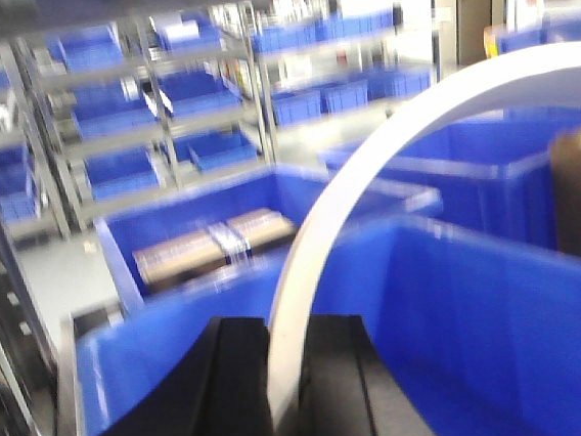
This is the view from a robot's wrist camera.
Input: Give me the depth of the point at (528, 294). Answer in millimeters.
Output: roughly 379 millimeters
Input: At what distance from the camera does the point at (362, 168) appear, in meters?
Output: roughly 0.111 meters
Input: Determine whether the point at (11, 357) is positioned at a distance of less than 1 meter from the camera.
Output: yes
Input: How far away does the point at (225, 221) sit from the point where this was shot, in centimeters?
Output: roughly 92.0 centimeters
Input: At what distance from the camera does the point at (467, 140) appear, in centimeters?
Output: roughly 104.8 centimeters
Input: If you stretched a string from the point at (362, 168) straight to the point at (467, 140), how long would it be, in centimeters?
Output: roughly 101.0 centimeters
